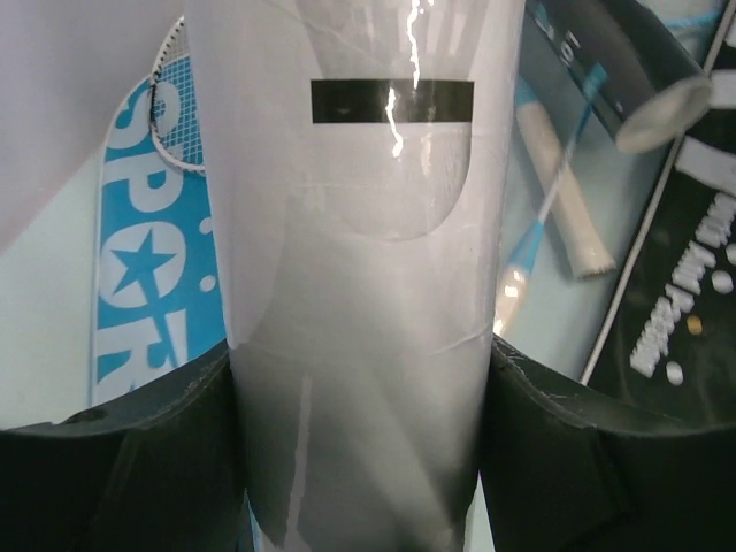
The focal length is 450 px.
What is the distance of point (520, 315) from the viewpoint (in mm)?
359

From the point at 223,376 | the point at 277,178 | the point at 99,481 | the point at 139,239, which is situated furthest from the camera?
the point at 139,239

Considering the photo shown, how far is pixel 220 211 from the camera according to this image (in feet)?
0.291

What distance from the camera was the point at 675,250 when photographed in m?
0.332

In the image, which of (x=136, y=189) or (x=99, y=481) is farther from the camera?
(x=136, y=189)

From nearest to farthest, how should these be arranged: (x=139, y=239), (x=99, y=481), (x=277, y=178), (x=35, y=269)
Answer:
1. (x=99, y=481)
2. (x=277, y=178)
3. (x=139, y=239)
4. (x=35, y=269)

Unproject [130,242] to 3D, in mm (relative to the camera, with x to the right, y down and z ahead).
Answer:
(-252, -39, 466)

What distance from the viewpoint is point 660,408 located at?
11.78 inches

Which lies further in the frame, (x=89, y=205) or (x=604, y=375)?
(x=89, y=205)

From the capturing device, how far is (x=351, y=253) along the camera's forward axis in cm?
8.1

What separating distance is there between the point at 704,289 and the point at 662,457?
34.3cm

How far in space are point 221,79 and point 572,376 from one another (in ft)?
1.090

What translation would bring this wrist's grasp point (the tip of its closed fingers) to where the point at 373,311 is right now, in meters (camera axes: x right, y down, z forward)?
(0.002, -0.012, -0.065)

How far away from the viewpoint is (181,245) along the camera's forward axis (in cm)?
45.1

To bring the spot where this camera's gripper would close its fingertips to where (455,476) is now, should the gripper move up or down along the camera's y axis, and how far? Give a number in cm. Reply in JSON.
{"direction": "down", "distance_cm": 2.9}

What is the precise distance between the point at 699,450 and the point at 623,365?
308 millimetres

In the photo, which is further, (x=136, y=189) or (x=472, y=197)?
(x=136, y=189)

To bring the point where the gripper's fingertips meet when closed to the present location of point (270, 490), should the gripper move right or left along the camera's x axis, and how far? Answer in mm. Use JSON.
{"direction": "left", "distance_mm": 22}

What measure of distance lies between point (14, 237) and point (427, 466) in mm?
622

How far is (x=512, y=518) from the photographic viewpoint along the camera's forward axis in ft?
0.324

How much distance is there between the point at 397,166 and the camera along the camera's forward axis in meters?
0.077

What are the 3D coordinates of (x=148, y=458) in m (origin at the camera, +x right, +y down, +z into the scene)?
(-0.034, 0.027, 0.068)

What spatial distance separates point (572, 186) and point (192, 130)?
388 millimetres

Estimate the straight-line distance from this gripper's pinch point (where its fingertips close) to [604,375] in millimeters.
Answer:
238

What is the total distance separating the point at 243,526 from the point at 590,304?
312 millimetres

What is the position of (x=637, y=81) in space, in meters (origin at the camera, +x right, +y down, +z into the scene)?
(0.178, -0.133, 0.297)

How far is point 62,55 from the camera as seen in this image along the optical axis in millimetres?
468
